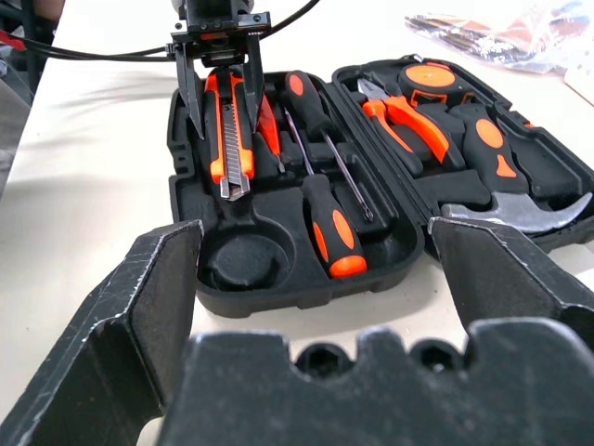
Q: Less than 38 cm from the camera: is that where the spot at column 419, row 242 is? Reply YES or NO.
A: YES.
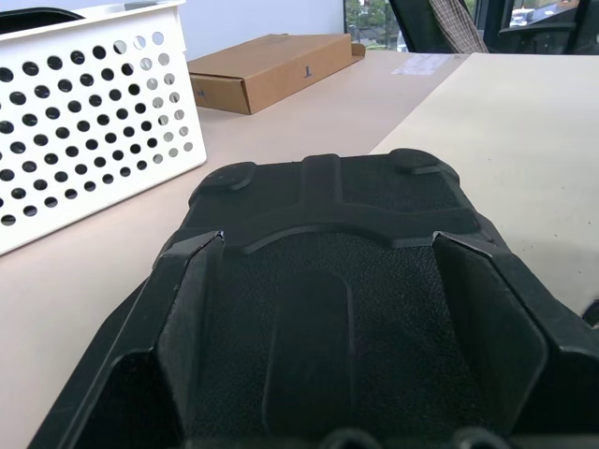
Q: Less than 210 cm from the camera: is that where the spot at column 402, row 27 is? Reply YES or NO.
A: YES.
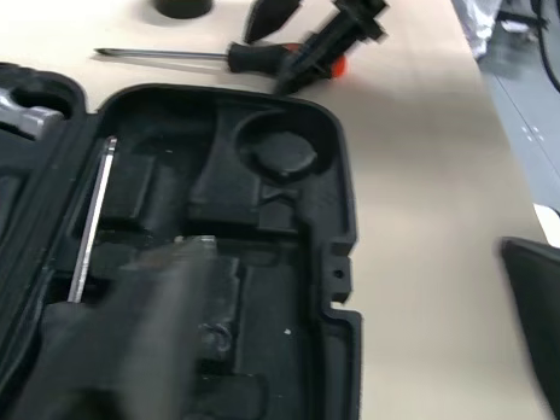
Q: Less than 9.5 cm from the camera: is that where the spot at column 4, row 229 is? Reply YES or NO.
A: NO.
